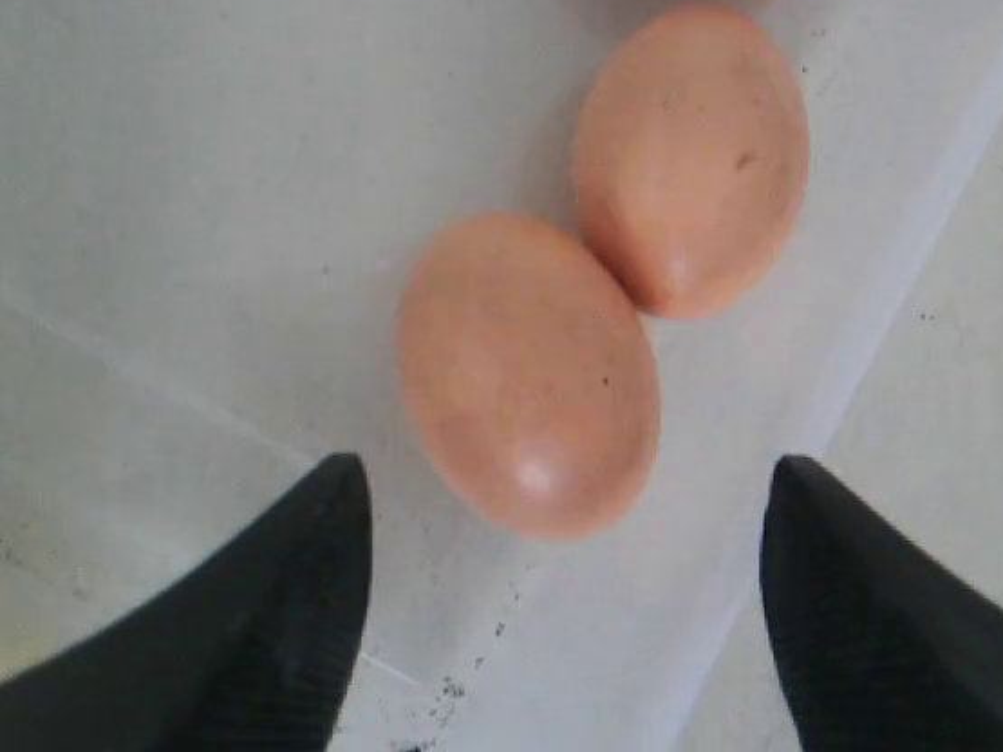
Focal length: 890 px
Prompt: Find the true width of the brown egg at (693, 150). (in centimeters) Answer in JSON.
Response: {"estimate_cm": 4}

